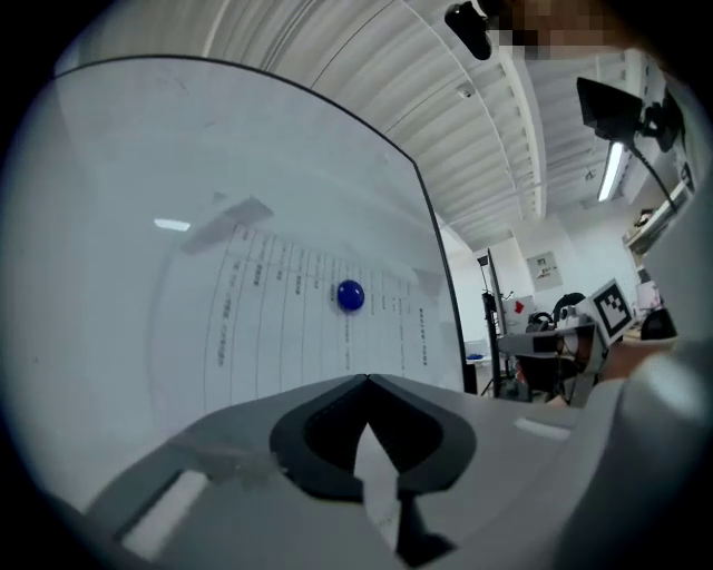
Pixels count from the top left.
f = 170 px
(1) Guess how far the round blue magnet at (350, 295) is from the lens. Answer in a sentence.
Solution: I'd estimate 14.9cm.
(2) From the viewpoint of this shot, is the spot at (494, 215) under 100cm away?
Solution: nope
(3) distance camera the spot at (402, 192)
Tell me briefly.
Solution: Somewhere near 30.3cm.
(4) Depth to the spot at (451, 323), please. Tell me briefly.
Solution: 27.2cm from the camera.
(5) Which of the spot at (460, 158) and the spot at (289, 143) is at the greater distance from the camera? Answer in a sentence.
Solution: That would be the spot at (460, 158).
